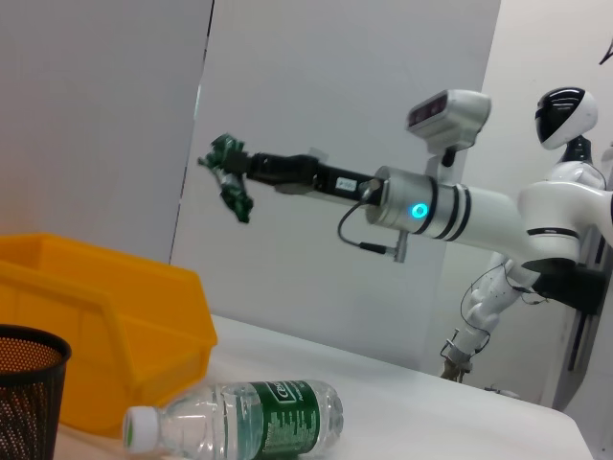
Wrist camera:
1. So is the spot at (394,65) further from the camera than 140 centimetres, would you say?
No.
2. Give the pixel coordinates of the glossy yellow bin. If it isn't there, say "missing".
(115,316)
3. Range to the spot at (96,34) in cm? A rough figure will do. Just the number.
63
